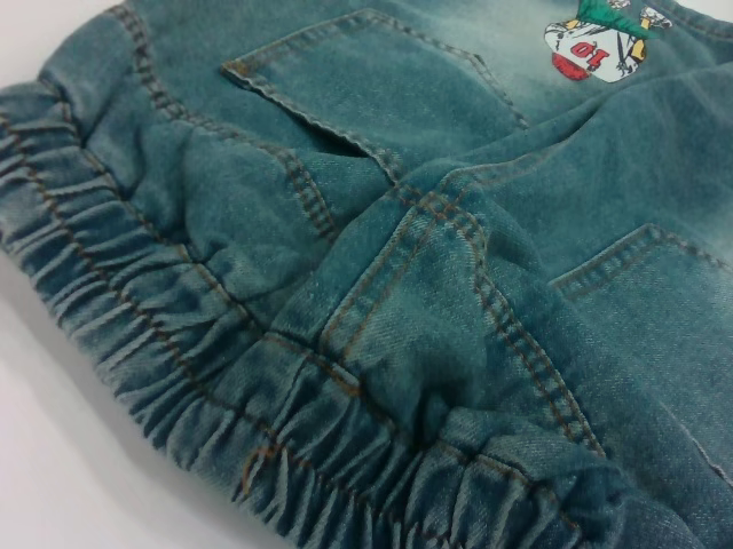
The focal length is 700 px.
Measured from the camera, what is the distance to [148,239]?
218 mm

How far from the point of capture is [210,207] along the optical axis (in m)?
0.23

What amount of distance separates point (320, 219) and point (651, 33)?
0.34 metres

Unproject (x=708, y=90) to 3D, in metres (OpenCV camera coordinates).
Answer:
(0.190, -0.102, 0.384)

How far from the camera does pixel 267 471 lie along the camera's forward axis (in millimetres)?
181

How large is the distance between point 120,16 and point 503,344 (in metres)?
0.19

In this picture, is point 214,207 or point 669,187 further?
point 669,187

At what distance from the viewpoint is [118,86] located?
249mm

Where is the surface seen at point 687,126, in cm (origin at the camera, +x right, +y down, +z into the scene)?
(16.4, -7.6, 35.3)

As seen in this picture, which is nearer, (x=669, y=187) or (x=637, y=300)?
(x=637, y=300)

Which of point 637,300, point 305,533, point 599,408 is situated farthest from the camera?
point 637,300

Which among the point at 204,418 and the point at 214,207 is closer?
the point at 204,418

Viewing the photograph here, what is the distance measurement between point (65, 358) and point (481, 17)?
1.024ft

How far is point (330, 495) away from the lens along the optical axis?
0.18 metres

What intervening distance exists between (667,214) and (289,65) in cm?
17.9

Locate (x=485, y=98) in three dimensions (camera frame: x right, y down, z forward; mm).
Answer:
(61, -88, 343)

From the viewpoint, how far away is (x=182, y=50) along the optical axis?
0.28 metres

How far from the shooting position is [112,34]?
0.854ft

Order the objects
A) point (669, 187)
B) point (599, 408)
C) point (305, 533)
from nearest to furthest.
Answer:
point (305, 533), point (599, 408), point (669, 187)

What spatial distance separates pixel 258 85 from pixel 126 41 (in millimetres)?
52

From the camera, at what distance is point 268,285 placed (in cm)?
21.5

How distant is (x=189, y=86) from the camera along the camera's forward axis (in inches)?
10.48

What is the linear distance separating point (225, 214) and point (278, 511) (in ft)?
0.32
